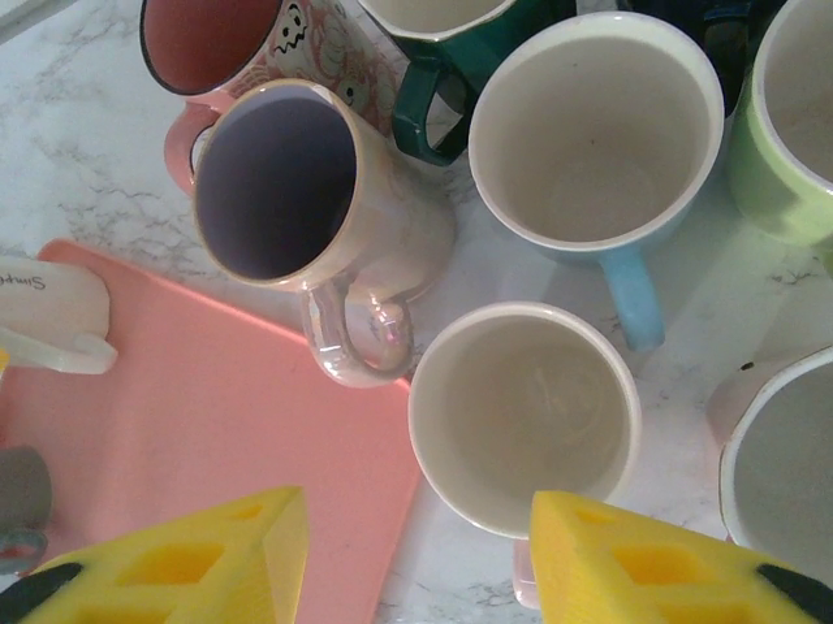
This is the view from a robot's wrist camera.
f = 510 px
What's the z-distance of the handle located at (626, 272) from the camera? 6.9 inches.
The handle located at (626, 272), length end to end? 1.4 inches.
What gripper opening do I need for the handle located at (626, 272)? 0.5 inches.
If you measured straight from the pink-handled mug located at (210, 51) to the white mug located at (525, 406) with a ruler, what would you get? 9.8 inches.
